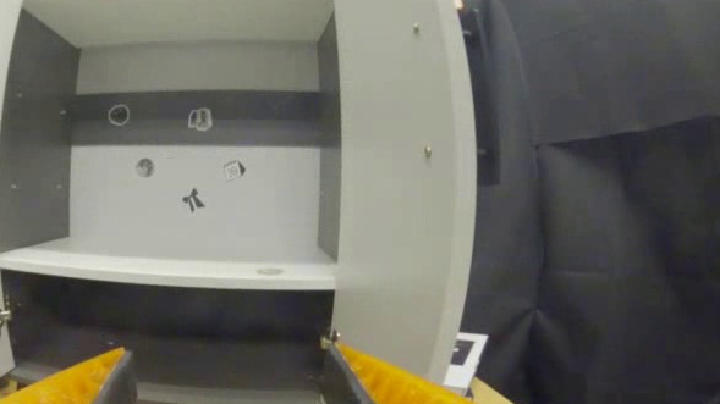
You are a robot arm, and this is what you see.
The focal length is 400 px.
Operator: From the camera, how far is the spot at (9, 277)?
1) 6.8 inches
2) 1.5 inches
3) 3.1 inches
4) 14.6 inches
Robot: 4)
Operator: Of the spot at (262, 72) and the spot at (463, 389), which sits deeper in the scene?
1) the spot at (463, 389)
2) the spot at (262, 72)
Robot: 2)
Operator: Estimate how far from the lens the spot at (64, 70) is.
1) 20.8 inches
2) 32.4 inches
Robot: 1)
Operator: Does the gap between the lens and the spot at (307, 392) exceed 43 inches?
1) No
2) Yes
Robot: 1)
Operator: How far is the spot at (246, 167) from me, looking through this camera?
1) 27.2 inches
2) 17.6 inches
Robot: 1)
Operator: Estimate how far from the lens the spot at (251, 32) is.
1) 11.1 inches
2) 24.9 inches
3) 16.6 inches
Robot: 2)
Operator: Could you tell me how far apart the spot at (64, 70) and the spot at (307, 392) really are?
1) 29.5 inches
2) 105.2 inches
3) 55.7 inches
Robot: 1)
